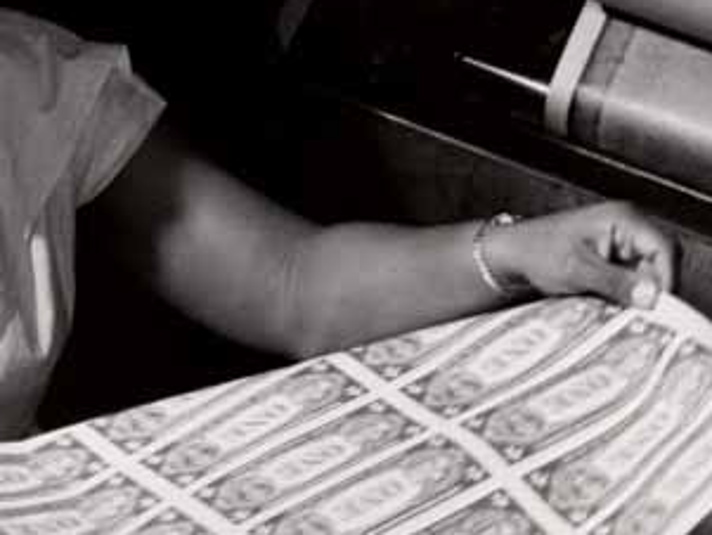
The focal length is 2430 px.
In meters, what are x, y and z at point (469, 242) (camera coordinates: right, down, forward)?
(0.08, -0.02, 1.73)

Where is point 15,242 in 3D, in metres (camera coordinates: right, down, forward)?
(-0.25, -0.02, 1.76)

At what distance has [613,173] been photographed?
1760 mm

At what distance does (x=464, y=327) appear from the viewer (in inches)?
65.4

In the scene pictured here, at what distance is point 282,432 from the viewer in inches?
60.6

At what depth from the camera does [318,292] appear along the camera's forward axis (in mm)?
1844

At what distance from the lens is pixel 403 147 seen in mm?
1847

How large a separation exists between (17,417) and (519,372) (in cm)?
40

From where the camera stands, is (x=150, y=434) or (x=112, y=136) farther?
(x=112, y=136)

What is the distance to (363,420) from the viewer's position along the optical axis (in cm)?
155

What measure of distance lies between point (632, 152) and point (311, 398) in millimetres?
324

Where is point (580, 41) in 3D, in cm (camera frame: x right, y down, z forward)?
(16, -16, 173)

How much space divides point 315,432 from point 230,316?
35cm

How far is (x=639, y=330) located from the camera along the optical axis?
1.61 metres

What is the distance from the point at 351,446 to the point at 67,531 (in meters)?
0.19

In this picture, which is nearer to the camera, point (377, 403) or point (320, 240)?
point (377, 403)

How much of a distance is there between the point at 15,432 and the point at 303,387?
30 cm

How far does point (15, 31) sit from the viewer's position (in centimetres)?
177

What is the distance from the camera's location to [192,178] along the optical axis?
6.07ft

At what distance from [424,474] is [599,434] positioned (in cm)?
12
